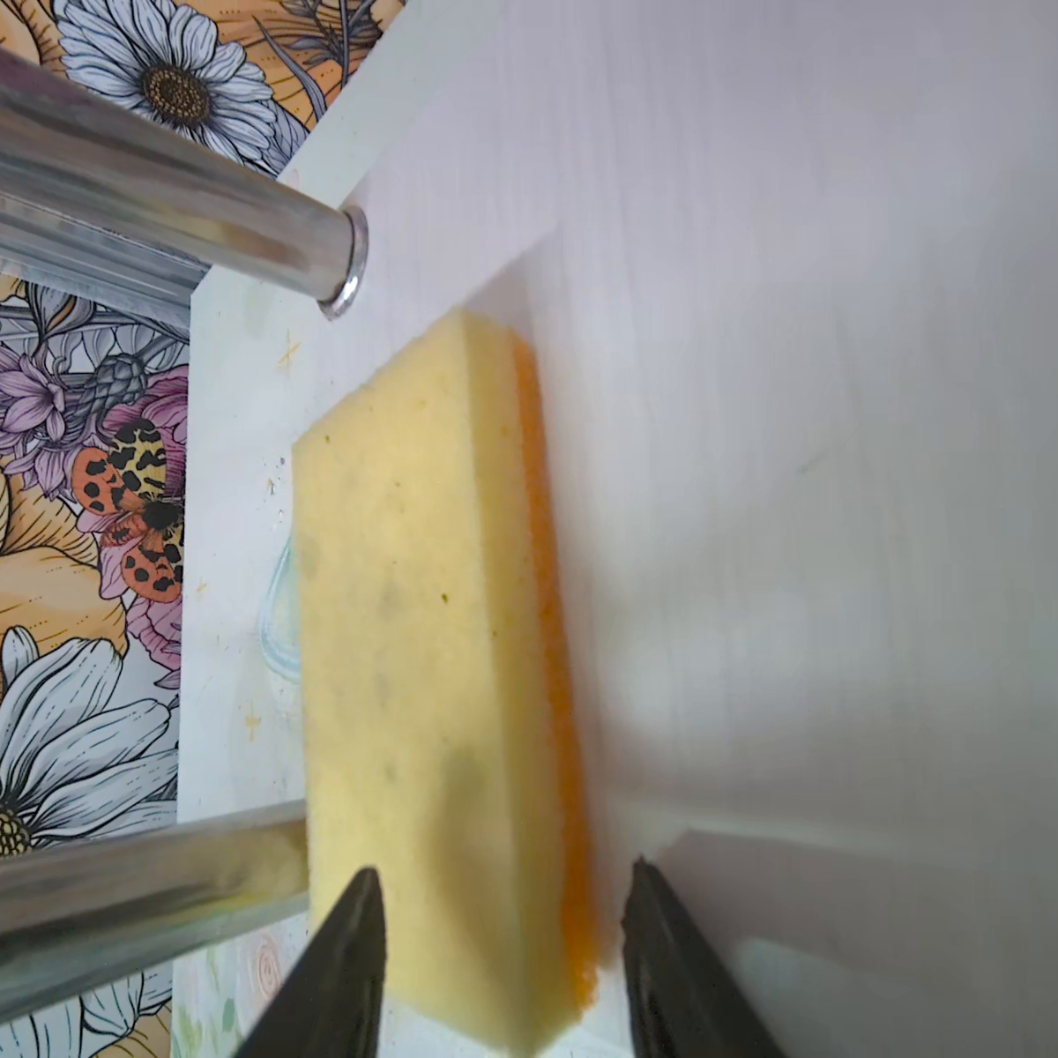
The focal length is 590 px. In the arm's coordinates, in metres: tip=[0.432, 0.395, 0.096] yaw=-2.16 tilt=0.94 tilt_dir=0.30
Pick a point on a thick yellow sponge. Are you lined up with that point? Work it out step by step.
Thick yellow sponge: at (447, 795)
Spot straight below the gripper: (509, 891)
Offset right in the image ≈ -0.011 m
Offset up in the image ≈ 0.012 m
Image right, in the arm's axes = (cos(yaw), sin(yaw)) = (cos(-2.16), sin(-2.16)) = (-0.556, -0.831)
Image up, in the arm's axes = (-sin(yaw), cos(yaw)) = (0.831, -0.556)
Move = offset right · image right + offset up · image up = -0.011 · (-0.556, -0.831) + 0.012 · (0.831, -0.556) = (0.016, 0.002) m
New position = tip + move = (0.432, 0.395) + (0.016, 0.002) = (0.448, 0.397) m
Length of the move = √(0.016² + 0.002²) = 0.016 m
Lined up (within 0.02 m)? 0.016 < 0.02, so yes
